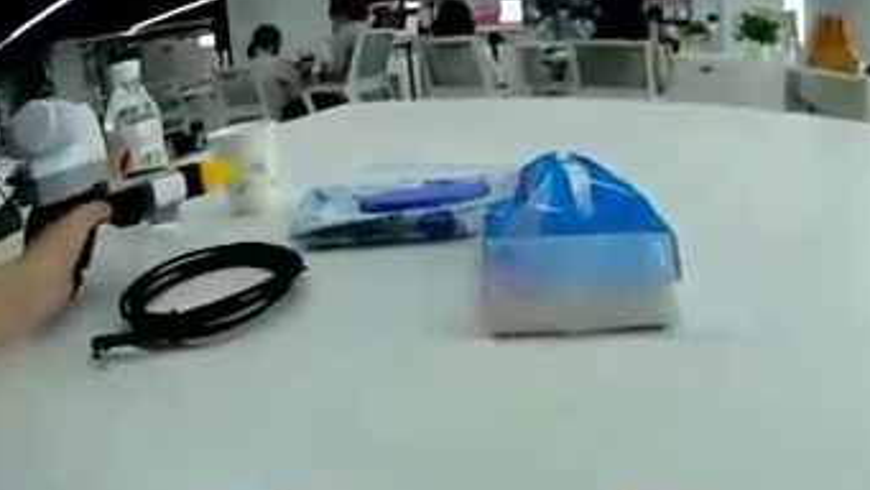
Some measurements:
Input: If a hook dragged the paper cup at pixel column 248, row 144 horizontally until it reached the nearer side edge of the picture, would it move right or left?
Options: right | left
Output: left
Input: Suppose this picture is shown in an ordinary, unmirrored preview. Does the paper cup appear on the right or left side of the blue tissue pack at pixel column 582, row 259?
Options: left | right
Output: left
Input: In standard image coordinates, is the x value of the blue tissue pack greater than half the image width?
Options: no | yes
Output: yes
